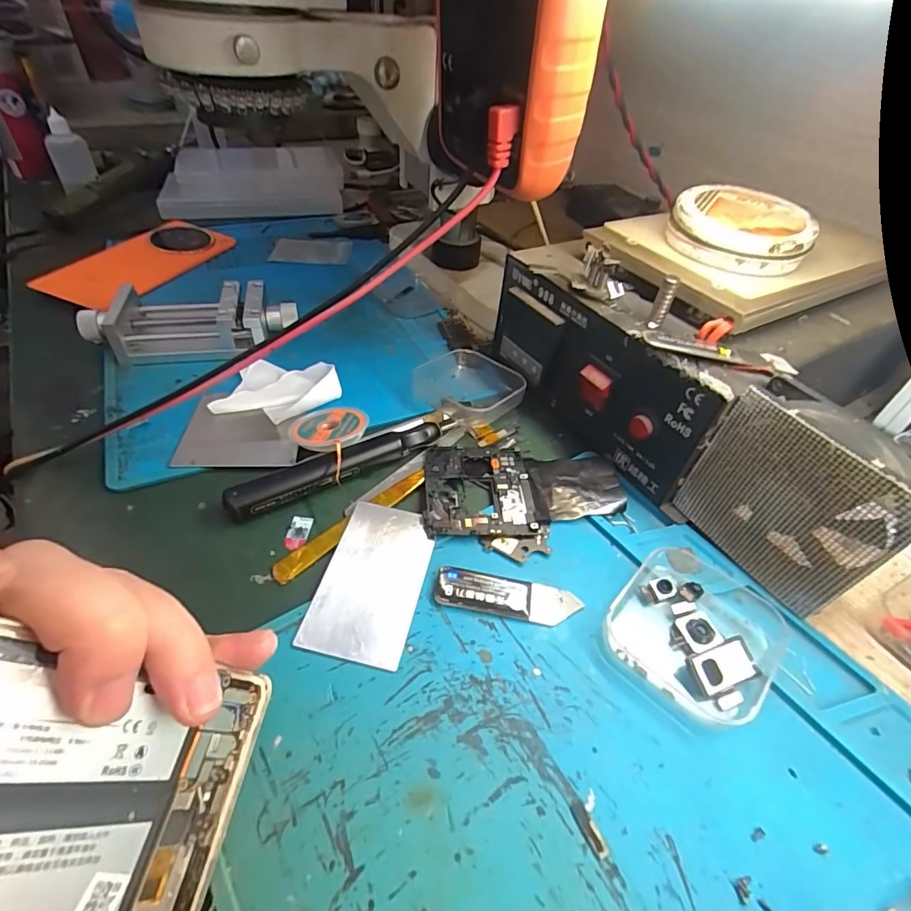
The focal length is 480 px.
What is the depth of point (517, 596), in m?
0.22
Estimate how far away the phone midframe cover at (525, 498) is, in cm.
27.2
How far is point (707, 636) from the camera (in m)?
0.21
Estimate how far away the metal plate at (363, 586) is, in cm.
22.8
